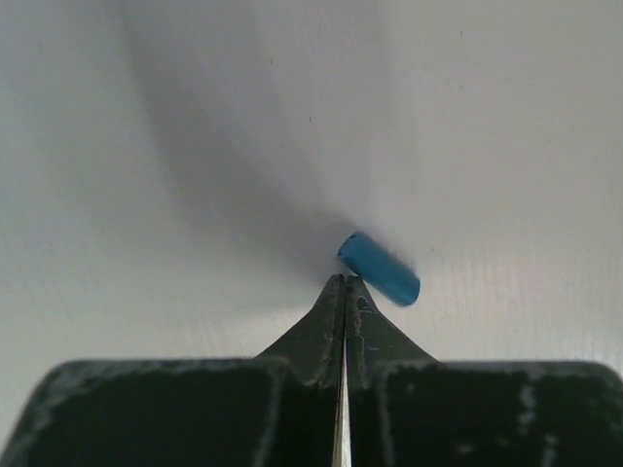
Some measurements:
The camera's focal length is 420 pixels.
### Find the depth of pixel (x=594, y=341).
I'd estimate 16.0 centimetres.

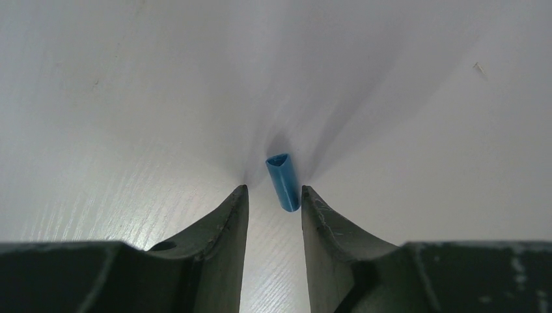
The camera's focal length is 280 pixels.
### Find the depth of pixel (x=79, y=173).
I'd estimate 13.8 centimetres.

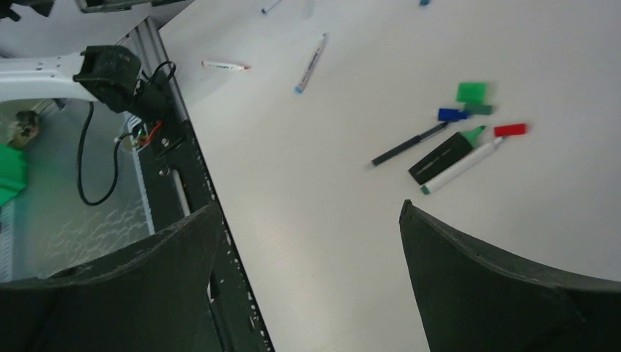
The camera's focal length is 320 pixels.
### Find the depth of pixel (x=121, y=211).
I'd estimate 54.9 centimetres.

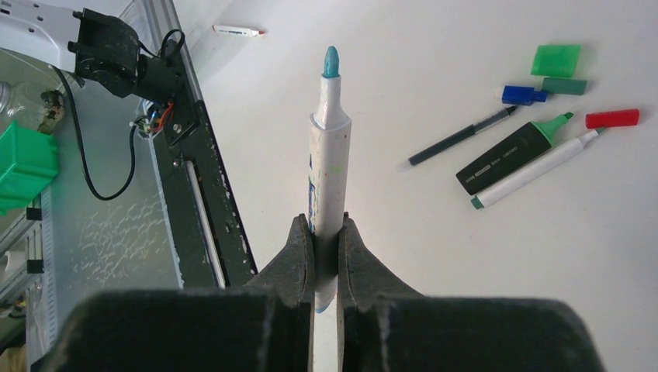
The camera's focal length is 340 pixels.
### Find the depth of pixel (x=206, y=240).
I'd estimate 45.0 centimetres.

